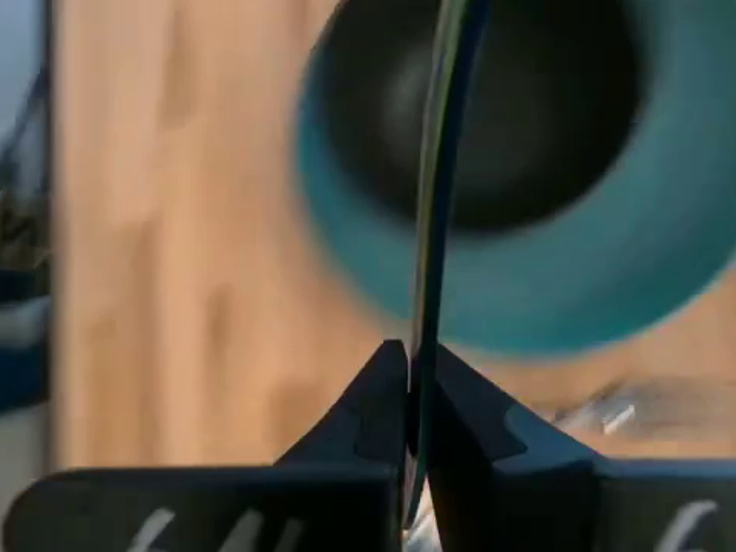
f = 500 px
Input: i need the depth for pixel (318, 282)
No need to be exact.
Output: Around 32 cm.
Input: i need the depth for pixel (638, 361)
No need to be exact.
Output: Around 27 cm.
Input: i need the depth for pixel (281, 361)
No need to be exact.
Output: Around 33 cm.
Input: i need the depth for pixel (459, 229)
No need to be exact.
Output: Around 25 cm.
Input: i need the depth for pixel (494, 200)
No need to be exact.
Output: Around 25 cm.
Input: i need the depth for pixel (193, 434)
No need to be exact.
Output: Around 35 cm.
